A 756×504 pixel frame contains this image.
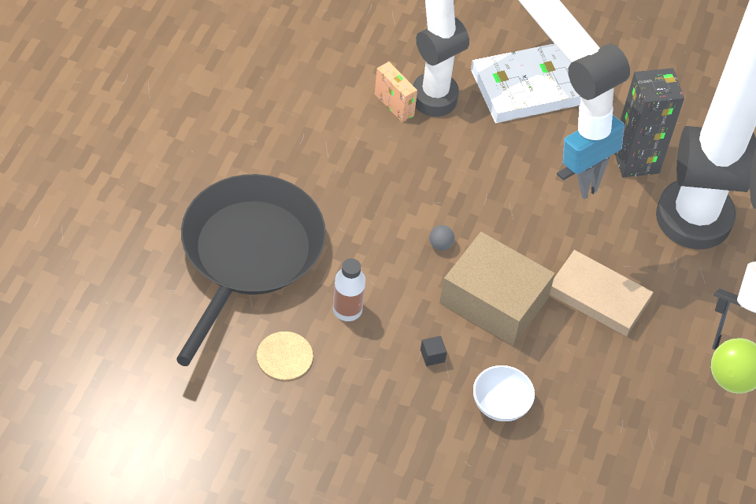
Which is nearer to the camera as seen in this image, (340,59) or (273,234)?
(273,234)

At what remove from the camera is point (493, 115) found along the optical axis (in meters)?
2.98

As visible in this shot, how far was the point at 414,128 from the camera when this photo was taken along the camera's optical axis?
2.96m

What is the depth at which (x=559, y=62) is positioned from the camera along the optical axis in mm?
3033

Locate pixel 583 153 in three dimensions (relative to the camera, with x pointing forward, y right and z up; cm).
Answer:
(257.5, 31.9, 15.4)

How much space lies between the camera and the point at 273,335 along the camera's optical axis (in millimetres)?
2684

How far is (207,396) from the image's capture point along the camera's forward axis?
2.62m

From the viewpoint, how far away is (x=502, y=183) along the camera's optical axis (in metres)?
2.90

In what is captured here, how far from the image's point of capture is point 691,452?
102.92 inches

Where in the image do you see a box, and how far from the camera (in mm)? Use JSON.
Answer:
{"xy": [600, 292], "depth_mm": 2747}

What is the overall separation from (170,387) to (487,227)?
616 millimetres

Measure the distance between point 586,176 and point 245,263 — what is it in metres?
0.58

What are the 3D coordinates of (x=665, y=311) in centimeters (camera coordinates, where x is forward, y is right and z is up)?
(276.5, 48.0, -9.9)

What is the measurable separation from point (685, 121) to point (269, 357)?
0.91 meters

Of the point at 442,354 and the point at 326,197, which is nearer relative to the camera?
the point at 442,354

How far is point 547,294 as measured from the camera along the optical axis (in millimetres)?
2739

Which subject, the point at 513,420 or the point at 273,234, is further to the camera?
the point at 273,234

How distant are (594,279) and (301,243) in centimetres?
49.5
